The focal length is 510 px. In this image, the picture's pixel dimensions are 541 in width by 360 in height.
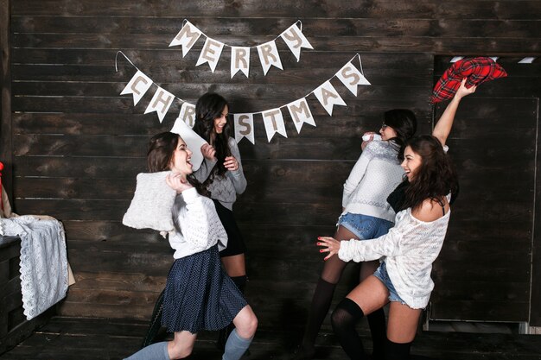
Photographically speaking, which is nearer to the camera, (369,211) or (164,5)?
(369,211)

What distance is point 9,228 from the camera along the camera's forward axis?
2994mm

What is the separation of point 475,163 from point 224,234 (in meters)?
2.07

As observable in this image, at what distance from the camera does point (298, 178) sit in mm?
3369

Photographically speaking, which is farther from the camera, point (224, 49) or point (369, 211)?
point (224, 49)

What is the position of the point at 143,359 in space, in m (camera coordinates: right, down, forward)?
(-0.53, 0.75, 2.14)

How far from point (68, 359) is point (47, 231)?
2.74 feet

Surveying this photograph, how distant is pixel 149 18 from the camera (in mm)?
3355

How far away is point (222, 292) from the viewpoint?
7.29 feet

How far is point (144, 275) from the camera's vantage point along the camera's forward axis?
11.3 feet

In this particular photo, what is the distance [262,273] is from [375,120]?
1246 mm

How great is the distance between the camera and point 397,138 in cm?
258

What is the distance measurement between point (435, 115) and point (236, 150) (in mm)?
1504

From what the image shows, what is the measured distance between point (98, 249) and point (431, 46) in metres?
2.56

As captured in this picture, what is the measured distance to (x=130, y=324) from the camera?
11.1 feet

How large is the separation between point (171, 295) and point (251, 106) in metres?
1.55

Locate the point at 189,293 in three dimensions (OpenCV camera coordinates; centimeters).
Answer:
(-34, 48, 215)

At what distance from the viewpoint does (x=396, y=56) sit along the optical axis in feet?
10.8

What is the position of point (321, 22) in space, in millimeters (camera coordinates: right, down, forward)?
(324, -1007, 3297)

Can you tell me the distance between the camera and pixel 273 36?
3.32 meters
